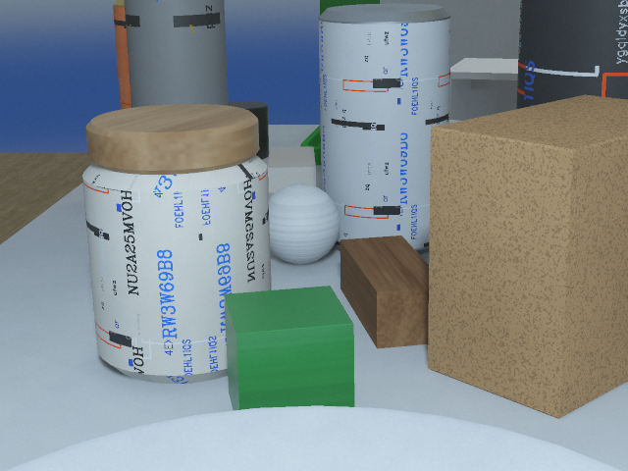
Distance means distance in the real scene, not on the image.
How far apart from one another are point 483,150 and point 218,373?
4.99 inches

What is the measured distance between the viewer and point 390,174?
1.665 ft

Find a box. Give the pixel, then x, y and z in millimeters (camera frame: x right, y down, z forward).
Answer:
(532, 252), at (72, 6, 344)

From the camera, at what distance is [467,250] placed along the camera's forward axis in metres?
0.365

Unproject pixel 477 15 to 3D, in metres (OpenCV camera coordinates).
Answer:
(0.749, -1.010, 4.749)

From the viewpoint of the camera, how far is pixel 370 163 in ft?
1.665

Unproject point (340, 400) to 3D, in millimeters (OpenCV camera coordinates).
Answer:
(9, 55, 342)

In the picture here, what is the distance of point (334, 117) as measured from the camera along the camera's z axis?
0.513 meters

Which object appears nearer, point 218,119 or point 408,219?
point 218,119

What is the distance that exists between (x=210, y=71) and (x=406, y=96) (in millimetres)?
114

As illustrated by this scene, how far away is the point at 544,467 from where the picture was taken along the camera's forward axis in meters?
0.282

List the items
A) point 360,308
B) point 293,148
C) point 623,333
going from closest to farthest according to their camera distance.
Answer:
point 623,333
point 360,308
point 293,148

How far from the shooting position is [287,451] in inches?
11.82

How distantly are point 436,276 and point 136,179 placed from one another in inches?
4.46

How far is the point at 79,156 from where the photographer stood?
203.09 inches

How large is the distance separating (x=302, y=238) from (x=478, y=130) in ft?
0.517

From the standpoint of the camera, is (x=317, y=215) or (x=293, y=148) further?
(x=293, y=148)

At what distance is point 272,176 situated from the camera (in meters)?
0.655
